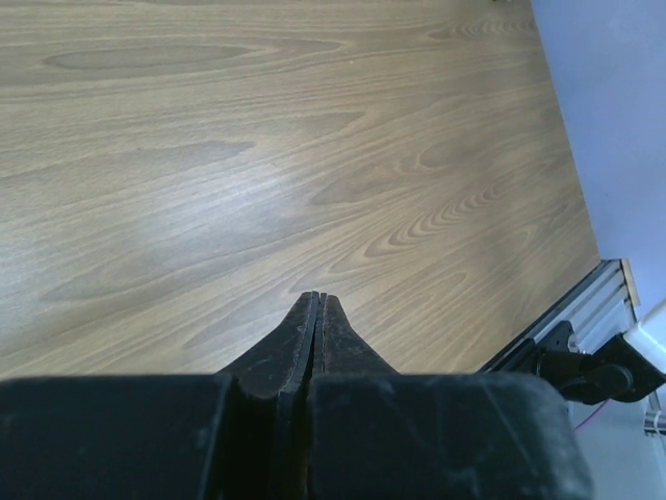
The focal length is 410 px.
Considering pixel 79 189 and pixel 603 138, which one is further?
pixel 603 138

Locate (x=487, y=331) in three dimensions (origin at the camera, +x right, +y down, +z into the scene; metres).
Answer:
(0.188, 0.094, 0.504)

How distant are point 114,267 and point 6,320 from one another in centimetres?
6.7

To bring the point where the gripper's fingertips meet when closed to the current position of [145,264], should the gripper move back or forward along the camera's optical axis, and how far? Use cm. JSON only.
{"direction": "forward", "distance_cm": 14.2}

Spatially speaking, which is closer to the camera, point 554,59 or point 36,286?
point 36,286

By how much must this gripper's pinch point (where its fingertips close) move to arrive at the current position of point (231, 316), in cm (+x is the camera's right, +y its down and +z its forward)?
(-7.7, 3.2, 17.4)

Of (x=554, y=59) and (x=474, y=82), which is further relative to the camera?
(x=554, y=59)

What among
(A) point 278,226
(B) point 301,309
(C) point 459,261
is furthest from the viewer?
(C) point 459,261

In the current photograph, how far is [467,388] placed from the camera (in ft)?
0.109

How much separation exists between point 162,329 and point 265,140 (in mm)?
178

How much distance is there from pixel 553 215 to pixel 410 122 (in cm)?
30.9

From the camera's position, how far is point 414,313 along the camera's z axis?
43.6 cm

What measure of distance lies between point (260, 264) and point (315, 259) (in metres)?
0.054

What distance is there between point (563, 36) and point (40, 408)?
0.819 m

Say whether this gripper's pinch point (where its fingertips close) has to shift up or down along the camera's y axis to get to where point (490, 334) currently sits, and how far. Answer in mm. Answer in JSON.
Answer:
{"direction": "down", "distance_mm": 82}

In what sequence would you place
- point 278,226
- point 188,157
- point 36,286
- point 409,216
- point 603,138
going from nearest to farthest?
point 36,286 → point 188,157 → point 278,226 → point 409,216 → point 603,138

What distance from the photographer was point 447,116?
0.499m

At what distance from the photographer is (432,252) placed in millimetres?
461

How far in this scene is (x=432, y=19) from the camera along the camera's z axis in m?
0.501

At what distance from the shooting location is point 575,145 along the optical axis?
0.696 meters

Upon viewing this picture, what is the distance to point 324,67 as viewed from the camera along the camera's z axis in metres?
0.399

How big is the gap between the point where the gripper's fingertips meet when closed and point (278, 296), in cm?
20.4

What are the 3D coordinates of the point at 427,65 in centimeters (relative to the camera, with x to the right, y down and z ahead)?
(11.0, -22.9, 48.7)

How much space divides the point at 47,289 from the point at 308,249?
19.7 cm

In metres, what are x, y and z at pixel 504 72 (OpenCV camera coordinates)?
(0.243, -0.264, 0.582)

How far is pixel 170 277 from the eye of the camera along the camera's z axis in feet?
0.984

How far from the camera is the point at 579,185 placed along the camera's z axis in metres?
0.679
